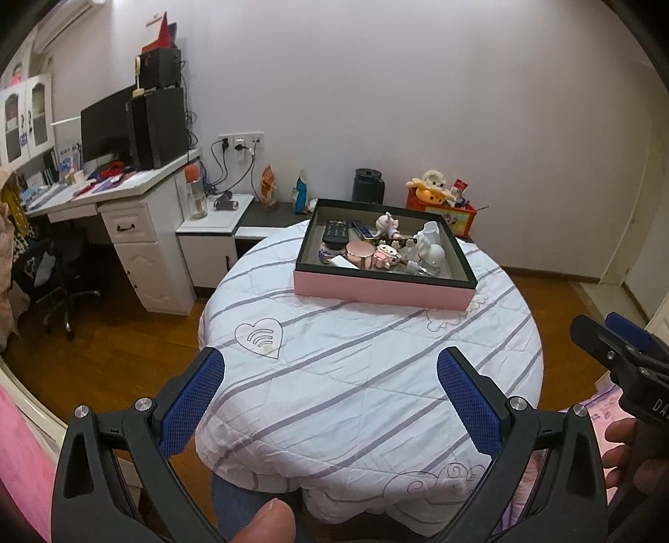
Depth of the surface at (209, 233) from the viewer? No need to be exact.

1056 millimetres.

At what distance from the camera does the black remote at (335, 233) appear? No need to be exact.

455 millimetres.

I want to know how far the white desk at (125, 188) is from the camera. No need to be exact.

737 millimetres.

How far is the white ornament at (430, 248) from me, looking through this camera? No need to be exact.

442 millimetres.

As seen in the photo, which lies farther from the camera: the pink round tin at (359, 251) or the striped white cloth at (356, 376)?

The pink round tin.

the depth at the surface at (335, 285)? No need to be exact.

377 millimetres.

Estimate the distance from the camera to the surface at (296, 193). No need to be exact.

1212 millimetres.

